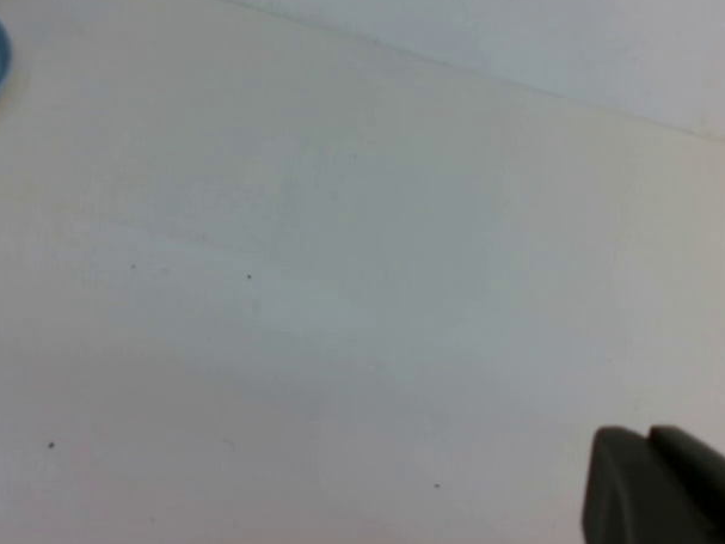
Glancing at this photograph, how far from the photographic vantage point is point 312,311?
33.8cm

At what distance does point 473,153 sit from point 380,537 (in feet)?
0.971

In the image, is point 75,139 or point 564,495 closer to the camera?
point 564,495

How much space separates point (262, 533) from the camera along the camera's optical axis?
252mm

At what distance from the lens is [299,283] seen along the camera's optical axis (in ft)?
1.144

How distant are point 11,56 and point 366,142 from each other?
206 millimetres

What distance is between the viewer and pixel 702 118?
0.618 meters

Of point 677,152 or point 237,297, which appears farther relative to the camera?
point 677,152

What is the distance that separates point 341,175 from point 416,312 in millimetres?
109

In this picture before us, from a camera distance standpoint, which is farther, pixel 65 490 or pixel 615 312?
pixel 615 312

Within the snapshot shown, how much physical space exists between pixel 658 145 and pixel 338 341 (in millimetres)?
384

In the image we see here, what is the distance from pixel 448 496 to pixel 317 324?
9.7cm

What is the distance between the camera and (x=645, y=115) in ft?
2.021

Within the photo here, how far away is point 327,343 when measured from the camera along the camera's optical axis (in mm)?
327

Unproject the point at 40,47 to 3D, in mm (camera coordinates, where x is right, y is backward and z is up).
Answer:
(-187, -425, 130)

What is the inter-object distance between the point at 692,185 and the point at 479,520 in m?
0.376

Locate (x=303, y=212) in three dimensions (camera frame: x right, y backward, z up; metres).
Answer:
(-0.032, -0.390, 0.032)

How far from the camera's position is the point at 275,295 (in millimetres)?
338

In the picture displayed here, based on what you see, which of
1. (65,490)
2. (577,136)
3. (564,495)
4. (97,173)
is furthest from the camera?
(577,136)

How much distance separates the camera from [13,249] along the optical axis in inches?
12.23

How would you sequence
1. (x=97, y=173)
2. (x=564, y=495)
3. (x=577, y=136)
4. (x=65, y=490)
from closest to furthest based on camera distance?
(x=65, y=490), (x=564, y=495), (x=97, y=173), (x=577, y=136)

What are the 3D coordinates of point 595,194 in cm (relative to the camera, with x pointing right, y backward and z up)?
(16.0, -50.2, 5.3)

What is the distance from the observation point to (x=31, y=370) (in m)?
0.271
